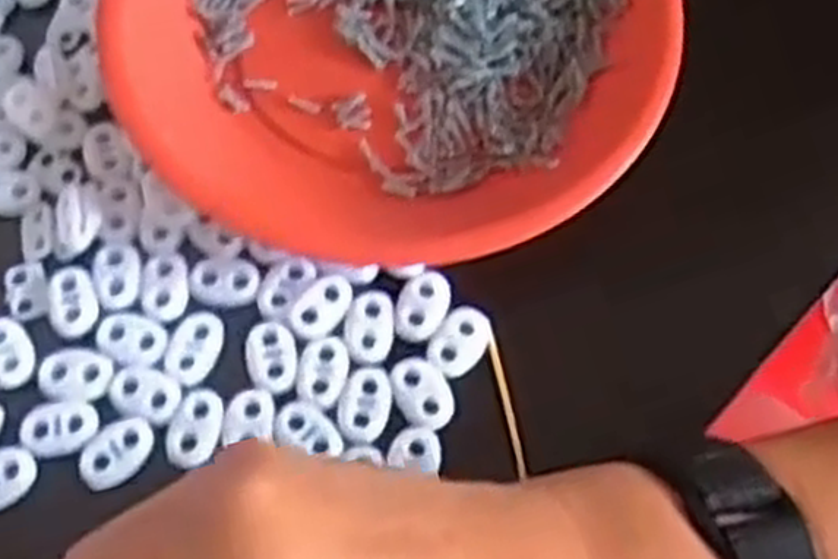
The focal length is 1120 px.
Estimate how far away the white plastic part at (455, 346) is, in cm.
34.7
